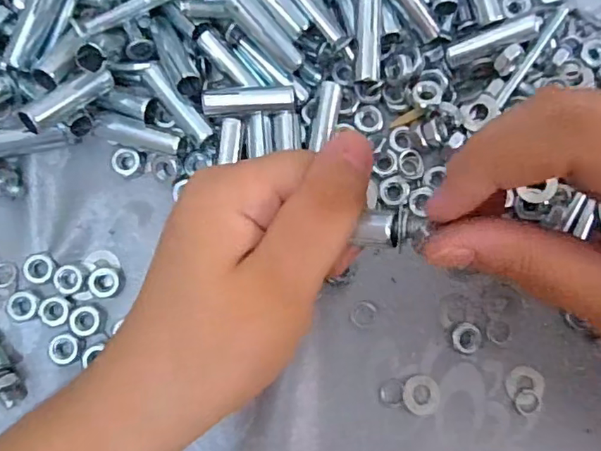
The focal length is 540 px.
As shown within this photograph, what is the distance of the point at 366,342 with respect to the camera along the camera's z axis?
0.769 ft

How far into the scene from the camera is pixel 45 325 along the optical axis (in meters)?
0.234

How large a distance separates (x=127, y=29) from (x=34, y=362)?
0.483 feet

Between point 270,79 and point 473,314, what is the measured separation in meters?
0.138

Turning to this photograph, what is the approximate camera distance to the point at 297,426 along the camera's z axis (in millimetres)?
229

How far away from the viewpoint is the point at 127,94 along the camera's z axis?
0.790 ft

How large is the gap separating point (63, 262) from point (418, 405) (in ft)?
0.544

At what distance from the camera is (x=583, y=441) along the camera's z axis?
0.230m

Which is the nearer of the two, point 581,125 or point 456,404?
point 581,125

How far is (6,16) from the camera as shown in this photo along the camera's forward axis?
22.7 centimetres

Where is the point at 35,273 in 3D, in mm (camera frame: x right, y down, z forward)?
(-114, 21, 236)

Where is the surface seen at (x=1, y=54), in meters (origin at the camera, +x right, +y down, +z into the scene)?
(-0.125, -0.071, 0.231)

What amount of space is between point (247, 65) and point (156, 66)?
0.039 metres

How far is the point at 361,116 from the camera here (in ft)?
0.804

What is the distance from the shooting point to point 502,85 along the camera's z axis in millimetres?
239

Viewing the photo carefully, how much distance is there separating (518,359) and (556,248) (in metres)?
0.104

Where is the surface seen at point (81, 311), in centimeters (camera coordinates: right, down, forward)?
(-9.4, 3.7, 23.4)

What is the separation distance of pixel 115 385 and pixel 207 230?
0.177 feet

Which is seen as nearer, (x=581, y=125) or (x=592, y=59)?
(x=581, y=125)

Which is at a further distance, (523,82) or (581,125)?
(523,82)

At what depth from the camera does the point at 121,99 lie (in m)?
0.241
